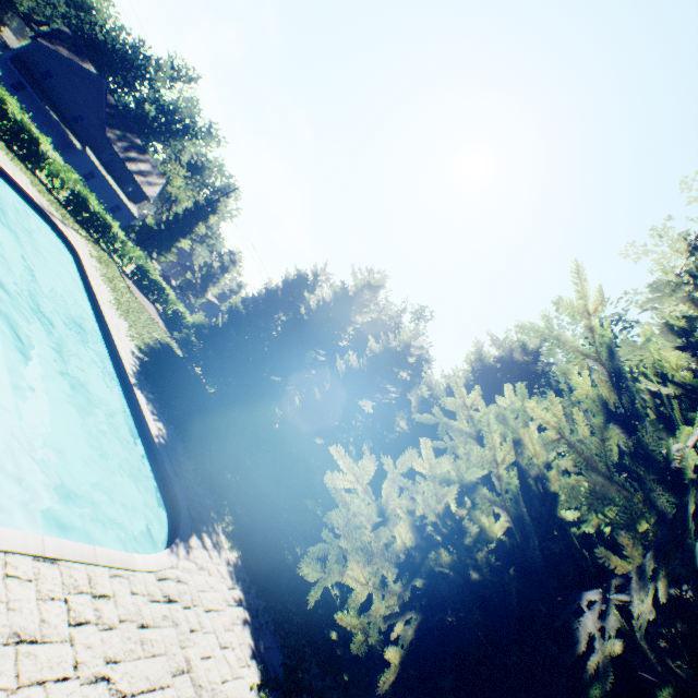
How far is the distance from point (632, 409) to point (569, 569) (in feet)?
8.94

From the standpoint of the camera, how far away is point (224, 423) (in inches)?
833

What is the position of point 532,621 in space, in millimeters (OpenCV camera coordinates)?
(2024, 2997, 3844)

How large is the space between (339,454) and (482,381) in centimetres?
1443

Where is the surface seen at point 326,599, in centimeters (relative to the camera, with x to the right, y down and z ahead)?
(-93, 1038, 1447)

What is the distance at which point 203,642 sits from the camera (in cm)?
583

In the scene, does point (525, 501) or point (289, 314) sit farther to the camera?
point (289, 314)

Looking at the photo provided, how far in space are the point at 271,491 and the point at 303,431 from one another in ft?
14.5

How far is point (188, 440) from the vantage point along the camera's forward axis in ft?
41.1

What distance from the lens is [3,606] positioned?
11.5ft

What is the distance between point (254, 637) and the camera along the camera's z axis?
7.41m

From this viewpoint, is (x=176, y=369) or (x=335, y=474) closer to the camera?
(x=335, y=474)

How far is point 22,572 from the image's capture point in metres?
3.93

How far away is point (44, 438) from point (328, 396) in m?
11.6

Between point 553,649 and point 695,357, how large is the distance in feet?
20.3

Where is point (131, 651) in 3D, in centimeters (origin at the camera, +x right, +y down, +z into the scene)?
(-279, 389, 448)

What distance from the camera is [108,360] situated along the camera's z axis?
12469mm

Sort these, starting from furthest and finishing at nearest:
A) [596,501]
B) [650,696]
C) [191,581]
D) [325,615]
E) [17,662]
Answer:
1. [325,615]
2. [191,581]
3. [650,696]
4. [596,501]
5. [17,662]

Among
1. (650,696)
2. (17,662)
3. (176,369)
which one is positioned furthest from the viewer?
(176,369)

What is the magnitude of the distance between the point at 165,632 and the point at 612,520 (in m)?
6.39

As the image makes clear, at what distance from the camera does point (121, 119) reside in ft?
176

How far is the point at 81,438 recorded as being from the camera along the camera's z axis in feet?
34.7

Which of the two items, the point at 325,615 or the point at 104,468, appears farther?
the point at 325,615
